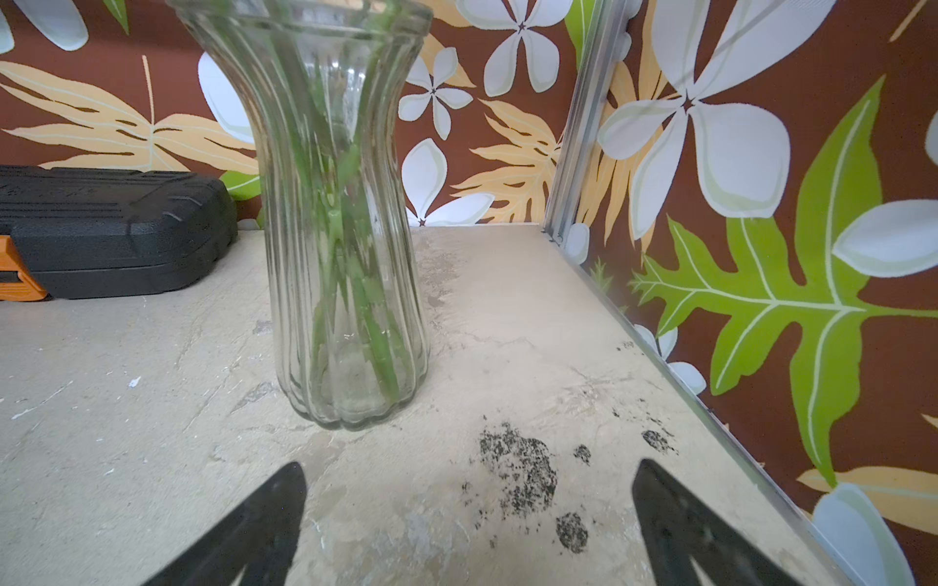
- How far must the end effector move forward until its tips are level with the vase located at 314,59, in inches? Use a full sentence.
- Ignoring sideways offset, the vase located at 314,59 is ahead of the fingertips along the gripper's pointing direction by 2.9 in.
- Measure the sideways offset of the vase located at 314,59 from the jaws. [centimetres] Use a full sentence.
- The left-right offset of the vase located at 314,59 with respect to the end effector is 5.4 cm to the left.
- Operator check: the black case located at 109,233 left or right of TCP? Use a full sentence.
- To line up with the black case located at 109,233, the gripper must shift left.
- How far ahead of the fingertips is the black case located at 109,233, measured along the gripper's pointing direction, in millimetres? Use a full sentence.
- For the fingertips to be even with the black case located at 109,233, the arm must advance 192 mm.
